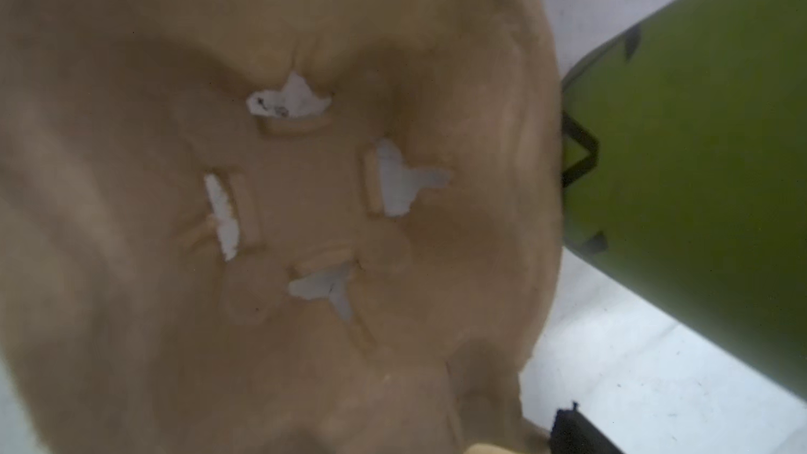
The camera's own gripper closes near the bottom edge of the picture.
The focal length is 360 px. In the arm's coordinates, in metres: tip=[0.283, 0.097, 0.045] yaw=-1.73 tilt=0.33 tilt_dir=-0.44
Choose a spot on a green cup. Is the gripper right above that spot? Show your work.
Green cup: pixel (750, 164)
Going straight down, the gripper lands at: (397, 433)
Error right in the image ≈ 0.038 m
Error up in the image ≈ 0.065 m
Image right, in the arm's axes = (cos(yaw), sin(yaw)) = (cos(-1.73), sin(-1.73)) = (-0.159, -0.987)
Image up, in the arm's axes = (-sin(yaw), cos(yaw)) = (0.987, -0.159)
Move = error right × image right + error up × image up = 0.038 × (-0.159, -0.987) + 0.065 × (0.987, -0.159) = (0.058, -0.048) m
Target = tip + move = (0.283, 0.097) + (0.058, -0.048) = (0.341, 0.049) m
Distance to move = √(0.058² + (-0.048)²) = 0.075 m
Lined up (within 0.02 m)? 0.075 ≥ 0.02, so no
